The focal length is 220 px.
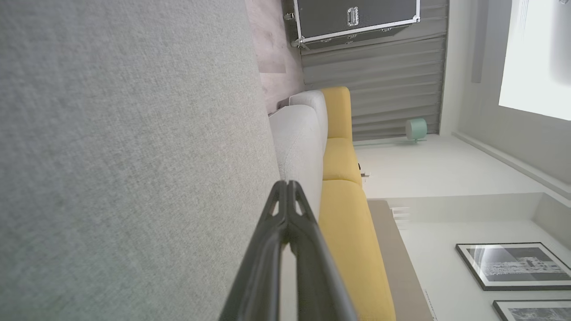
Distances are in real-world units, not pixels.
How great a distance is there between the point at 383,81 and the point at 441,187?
1.941 m

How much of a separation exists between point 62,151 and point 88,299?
68 mm

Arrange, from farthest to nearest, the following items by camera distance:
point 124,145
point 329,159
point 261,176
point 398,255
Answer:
point 329,159, point 398,255, point 261,176, point 124,145

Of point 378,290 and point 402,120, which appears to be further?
point 402,120

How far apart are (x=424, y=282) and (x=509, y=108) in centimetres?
224.9

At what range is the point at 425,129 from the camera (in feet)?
9.323

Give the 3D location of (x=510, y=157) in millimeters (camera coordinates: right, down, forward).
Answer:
(2399, -135, 2214)

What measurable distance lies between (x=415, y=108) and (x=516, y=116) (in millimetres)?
1257

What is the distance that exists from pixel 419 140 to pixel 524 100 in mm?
1216

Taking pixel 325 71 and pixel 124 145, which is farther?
pixel 325 71

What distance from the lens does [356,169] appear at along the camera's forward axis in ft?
6.328

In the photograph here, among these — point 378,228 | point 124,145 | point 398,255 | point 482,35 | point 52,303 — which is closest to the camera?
point 52,303

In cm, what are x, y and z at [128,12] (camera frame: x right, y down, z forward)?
(-9.0, -9.1, 12.0)

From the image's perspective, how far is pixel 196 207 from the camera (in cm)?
16.4

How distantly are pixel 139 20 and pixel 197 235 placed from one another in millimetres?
146

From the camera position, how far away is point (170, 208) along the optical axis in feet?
0.463

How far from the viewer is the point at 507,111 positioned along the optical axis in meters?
2.279

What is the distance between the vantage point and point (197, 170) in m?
0.168

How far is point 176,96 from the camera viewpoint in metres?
0.152

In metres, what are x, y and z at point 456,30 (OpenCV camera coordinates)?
(2.285, -1.868, 2.781)

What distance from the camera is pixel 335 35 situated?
7.092 feet

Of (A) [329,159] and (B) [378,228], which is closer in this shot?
(B) [378,228]

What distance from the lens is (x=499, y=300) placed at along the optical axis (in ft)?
3.955
